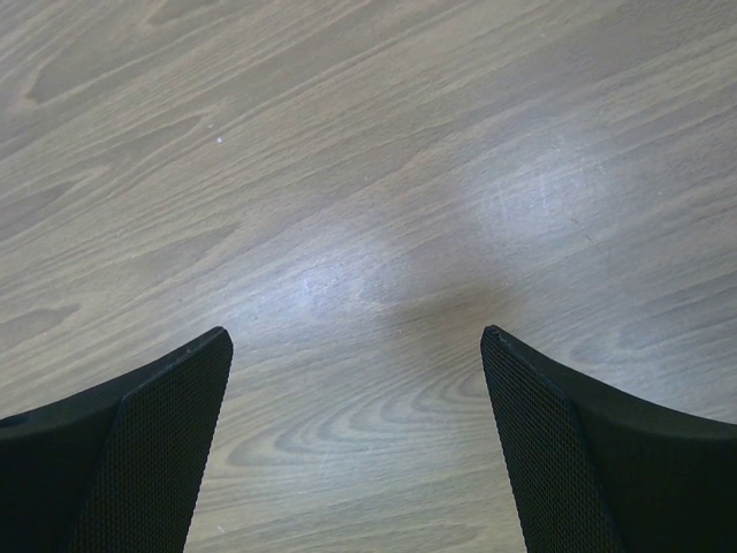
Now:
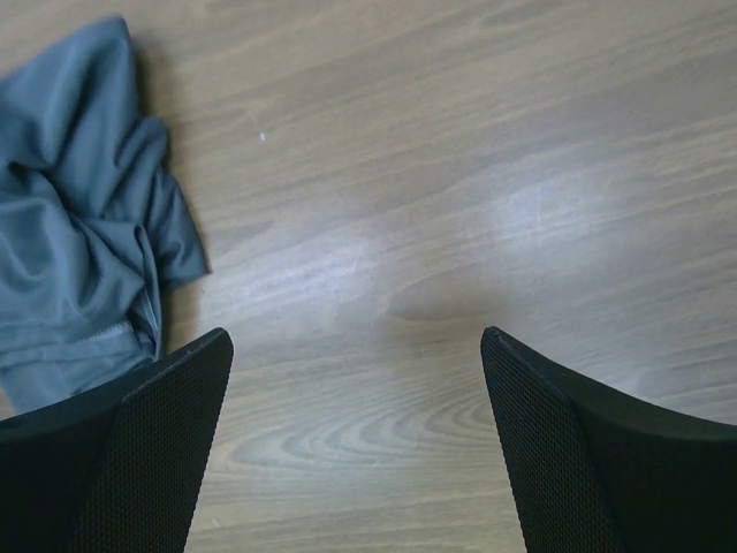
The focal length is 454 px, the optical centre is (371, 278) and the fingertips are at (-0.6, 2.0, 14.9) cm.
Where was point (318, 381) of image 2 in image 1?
[302, 375]
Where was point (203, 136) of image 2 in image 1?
[163, 148]
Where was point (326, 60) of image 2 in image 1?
[271, 56]
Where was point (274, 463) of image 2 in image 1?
[270, 462]
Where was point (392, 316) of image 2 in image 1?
[367, 300]
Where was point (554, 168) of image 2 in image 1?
[508, 130]
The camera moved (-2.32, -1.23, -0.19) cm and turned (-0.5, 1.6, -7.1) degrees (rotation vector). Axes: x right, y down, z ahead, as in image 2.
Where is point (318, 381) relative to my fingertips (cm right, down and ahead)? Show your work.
Match in image 1: (302, 375)
Lens distortion: small
Without the rotation = (302, 375) rotated by (0.5, -1.6, 7.1) degrees = (278, 361)
Disparity in x = 278 - 318 = -40 px
Pixels from centre = 278 - 371 = -93 px
Depth = (focal length * move right - pixels from centre * move ahead) / disparity = (454 * (-2.32) - (-93) * (-0.19)) / (-40) = (-1053.28 - 17.67) / (-40) = -1070.95 / (-40) = 26.8 cm
Right of the camera = (x - centre x) * depth / focal length = (318 - 371) * 26.8 / 454 = -3.1 cm
Down from the camera = (y - centre y) * depth / focal length = (381 - 278) * 26.8 / 454 = 6.1 cm
From the fingertips = (right, down, depth) - fingertips = (-3.1, 6.1, 26.8) - (-0.6, 2.0, 14.9) = (-2.5, 4.1, 11.9) cm
Would the fingertips close on that exact spot? no
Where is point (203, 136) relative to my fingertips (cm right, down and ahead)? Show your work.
Match in image 1: (163, 148)
Lens distortion: small
Without the rotation = (163, 148) rotated by (0.5, -1.6, 7.1) degrees = (165, 116)
Disparity in x = 165 - 203 = -38 px
Pixels from centre = 165 - 371 = -206 px
Depth = (focal length * move right - pixels from centre * move ahead) / disparity = (454 * (-2.32) - (-206) * (-0.19)) / (-38) = (-1053.28 - 39.14) / (-38) = -1092.42 / (-38) = 28.7 cm
Right of the camera: about -10.8 cm
Down from the camera: about -9.1 cm
From the fingertips = (right, down, depth) - fingertips = (-10.8, -9.1, 28.7) - (-0.6, 2.0, 14.9) = (-10.2, -11.1, 13.8) cm
Would the fingertips close on that exact spot? no
